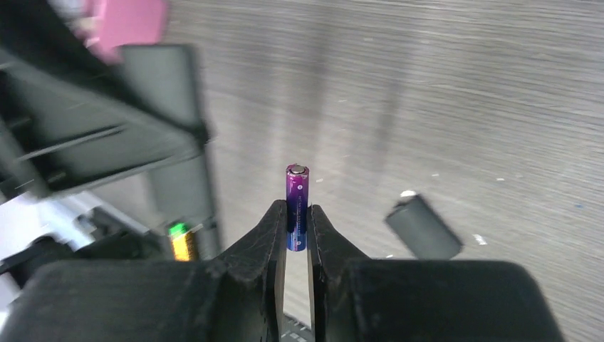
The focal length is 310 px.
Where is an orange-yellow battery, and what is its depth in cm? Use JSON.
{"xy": [181, 235], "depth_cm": 18.9}
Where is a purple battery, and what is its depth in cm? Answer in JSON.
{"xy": [296, 179], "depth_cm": 13.7}
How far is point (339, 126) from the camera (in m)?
0.277
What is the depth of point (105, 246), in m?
0.433
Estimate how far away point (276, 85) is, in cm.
29.8
